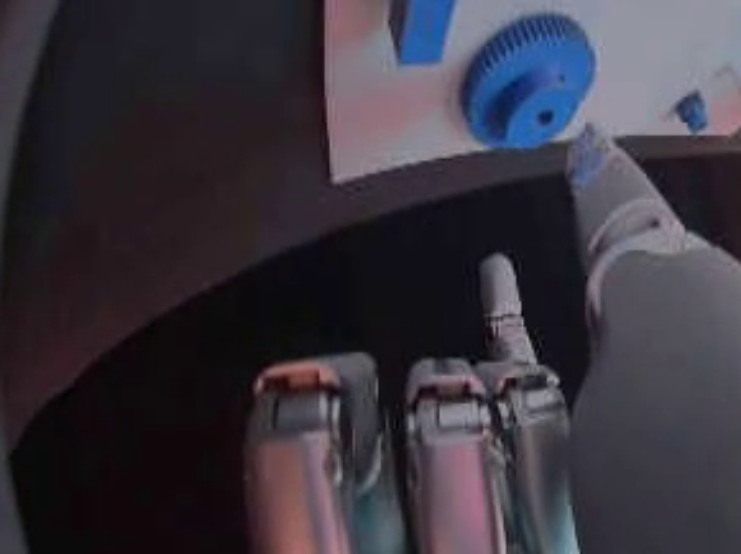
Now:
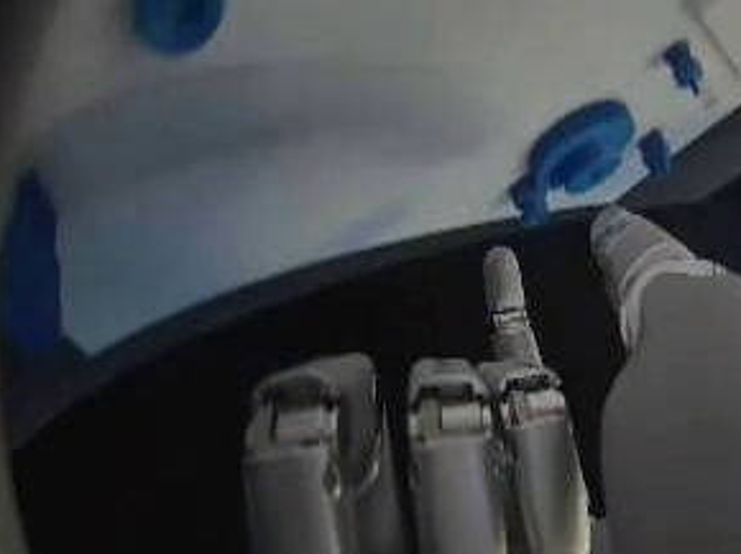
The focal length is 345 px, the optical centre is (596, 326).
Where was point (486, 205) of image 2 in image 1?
[659, 114]
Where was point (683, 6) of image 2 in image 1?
out of view
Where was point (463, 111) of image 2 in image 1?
[685, 23]
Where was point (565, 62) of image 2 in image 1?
out of view
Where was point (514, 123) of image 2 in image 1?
[704, 41]
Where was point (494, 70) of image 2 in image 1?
out of view
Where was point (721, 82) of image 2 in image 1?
out of view
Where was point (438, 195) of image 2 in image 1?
[639, 95]
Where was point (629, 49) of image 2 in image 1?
out of view
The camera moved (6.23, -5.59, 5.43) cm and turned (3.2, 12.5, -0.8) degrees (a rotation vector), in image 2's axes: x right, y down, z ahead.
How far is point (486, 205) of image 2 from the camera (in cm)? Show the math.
Same point in image 1: (659, 114)
Lens distortion: too large to triangulate
Depth ≈ 19.9 cm
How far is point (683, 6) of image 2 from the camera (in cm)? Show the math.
Same point in image 1: out of view, so can't triangulate
Depth ≈ 11.3 cm
